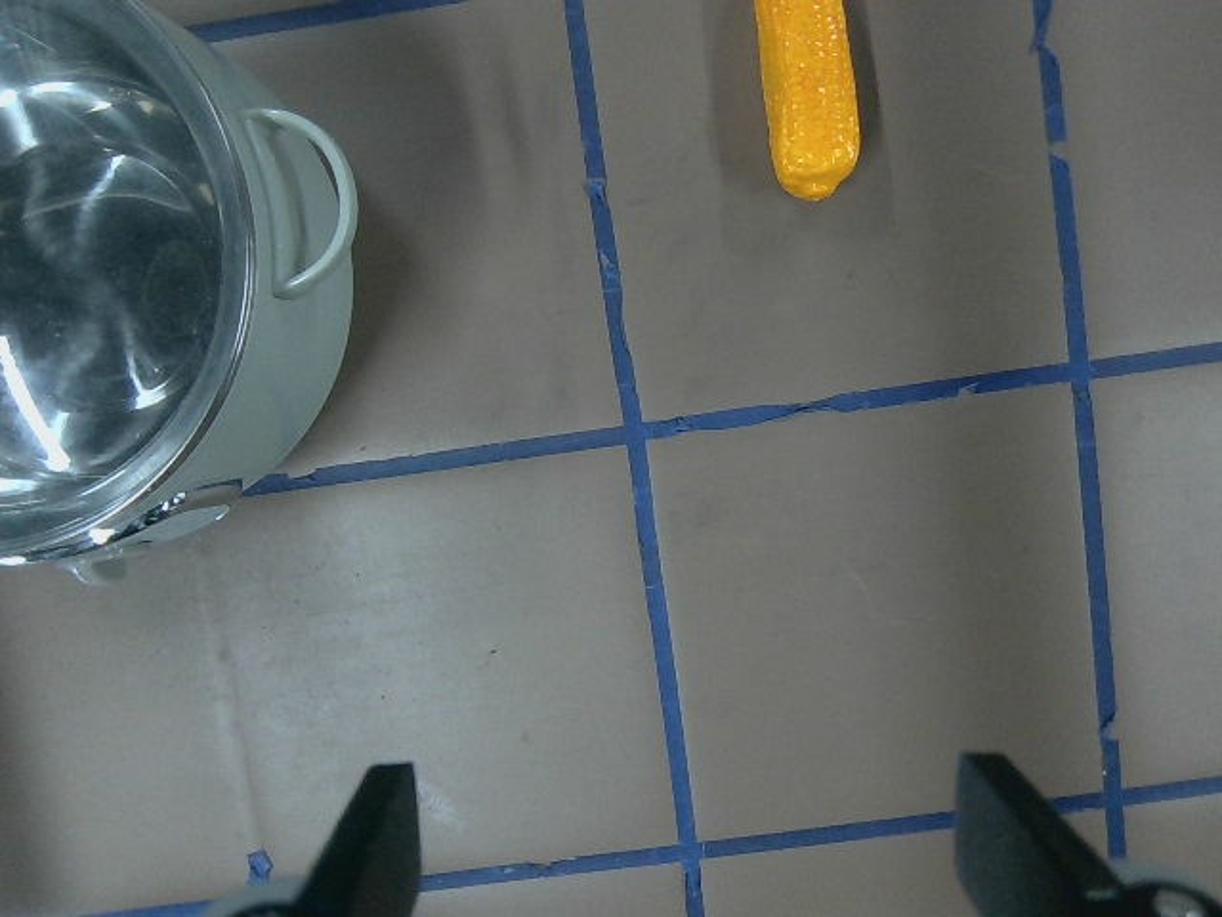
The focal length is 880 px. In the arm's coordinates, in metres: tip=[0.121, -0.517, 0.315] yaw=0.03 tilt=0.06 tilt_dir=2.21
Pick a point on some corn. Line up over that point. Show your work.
Corn: at (804, 33)
Going straight down, the gripper lands at: (659, 538)
Error right in the picture ≈ 0.072 m
Error up in the picture ≈ 0.245 m
Picture right, in the arm's axes = (cos(yaw), sin(yaw)) = (cos(0.03), sin(0.03)) = (1.000, 0.030)
Picture up, in the arm's axes = (-sin(yaw), cos(yaw)) = (-0.030, 1.000)
Move = error right * picture right + error up * picture up = 0.072 * (1.000, 0.030) + 0.245 * (-0.030, 1.000) = (0.065, 0.247) m
New position = tip + move = (0.121, -0.517) + (0.065, 0.247) = (0.186, -0.270) m
Distance to move = sqrt(0.065^2 + 0.247^2) = 0.255 m
Lined up before moving (within 0.02 m)? 0.255 >= 0.02, so no
